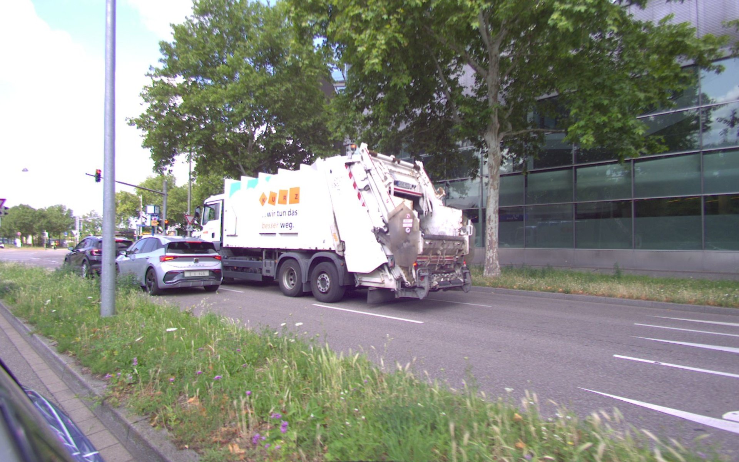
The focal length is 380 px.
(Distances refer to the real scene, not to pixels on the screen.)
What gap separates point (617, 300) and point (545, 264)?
362 cm

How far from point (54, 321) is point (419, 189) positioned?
628 centimetres

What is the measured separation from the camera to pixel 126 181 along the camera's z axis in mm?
25791

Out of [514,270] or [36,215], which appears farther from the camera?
[36,215]

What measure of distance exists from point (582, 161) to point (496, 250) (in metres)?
21.3

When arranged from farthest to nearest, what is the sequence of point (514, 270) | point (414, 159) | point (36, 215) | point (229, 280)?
point (36, 215)
point (229, 280)
point (414, 159)
point (514, 270)

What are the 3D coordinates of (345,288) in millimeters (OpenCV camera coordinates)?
(-431, 1342, 9069)

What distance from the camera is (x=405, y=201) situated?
7.70 m

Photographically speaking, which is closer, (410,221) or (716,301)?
(410,221)

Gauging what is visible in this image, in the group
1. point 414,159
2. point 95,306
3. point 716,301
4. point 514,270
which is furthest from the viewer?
point 716,301

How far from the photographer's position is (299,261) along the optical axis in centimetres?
1118

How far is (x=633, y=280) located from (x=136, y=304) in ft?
49.4

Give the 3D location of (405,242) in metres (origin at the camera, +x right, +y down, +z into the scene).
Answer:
(0.83, 0.25, 7.68)

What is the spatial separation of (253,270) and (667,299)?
10246 millimetres

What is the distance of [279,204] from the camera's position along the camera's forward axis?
34.9 feet

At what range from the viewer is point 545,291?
712 cm

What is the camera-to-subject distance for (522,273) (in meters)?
7.74

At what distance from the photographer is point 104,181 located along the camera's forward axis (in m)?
24.1

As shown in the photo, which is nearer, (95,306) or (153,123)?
(153,123)

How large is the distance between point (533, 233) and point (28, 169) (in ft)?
145

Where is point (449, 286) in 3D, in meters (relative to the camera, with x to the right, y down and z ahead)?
(1.61, 1.03, 7.17)

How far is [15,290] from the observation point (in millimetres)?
8588

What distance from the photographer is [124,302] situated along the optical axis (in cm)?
644
